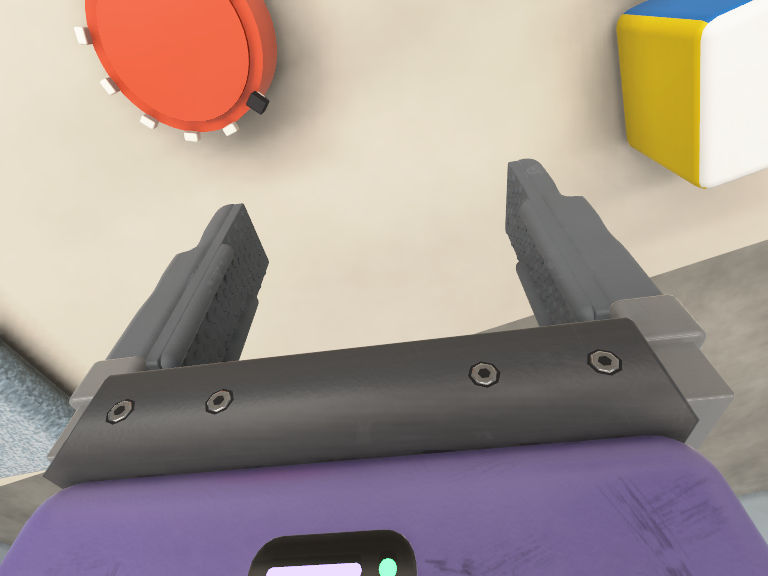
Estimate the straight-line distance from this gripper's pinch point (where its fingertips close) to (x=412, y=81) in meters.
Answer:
0.164

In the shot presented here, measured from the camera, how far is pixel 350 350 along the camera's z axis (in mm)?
70

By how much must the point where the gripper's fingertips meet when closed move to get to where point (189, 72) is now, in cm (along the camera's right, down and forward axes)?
(-10.6, -9.3, 7.2)

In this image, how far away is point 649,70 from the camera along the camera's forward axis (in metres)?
0.228

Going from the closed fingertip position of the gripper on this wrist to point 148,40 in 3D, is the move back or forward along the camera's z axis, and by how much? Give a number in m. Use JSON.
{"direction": "forward", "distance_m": 0.063}

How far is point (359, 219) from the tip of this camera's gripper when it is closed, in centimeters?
18.2

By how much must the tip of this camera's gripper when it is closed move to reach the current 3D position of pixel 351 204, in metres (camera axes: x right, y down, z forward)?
(-0.024, -0.040, 0.171)

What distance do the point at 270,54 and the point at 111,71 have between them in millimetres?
89

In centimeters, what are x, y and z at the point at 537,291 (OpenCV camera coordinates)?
(4.6, 0.1, 11.9)

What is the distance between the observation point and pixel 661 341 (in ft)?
0.235

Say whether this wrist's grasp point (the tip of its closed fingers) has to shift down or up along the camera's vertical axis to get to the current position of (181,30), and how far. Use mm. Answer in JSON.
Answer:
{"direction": "up", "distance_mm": 109}

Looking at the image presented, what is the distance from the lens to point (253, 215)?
32.8 centimetres

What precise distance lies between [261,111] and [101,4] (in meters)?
0.090

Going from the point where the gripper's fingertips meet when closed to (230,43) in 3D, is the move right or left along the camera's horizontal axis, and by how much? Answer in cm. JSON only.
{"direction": "left", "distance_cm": 8.0}

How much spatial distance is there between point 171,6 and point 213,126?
6.0 centimetres

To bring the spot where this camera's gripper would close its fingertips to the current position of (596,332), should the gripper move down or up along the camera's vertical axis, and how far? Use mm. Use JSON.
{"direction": "down", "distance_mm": 34}

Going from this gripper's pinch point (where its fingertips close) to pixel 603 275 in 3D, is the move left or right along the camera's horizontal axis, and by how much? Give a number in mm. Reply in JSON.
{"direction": "right", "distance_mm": 50}

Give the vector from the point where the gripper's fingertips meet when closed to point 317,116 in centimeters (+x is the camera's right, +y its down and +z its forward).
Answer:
(-4.5, -9.4, 13.1)

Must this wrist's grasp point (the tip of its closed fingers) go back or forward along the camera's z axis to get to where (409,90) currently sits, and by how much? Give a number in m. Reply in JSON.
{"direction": "forward", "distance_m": 0.121}

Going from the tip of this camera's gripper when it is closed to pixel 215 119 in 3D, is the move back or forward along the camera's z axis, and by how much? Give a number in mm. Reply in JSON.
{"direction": "forward", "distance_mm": 90}
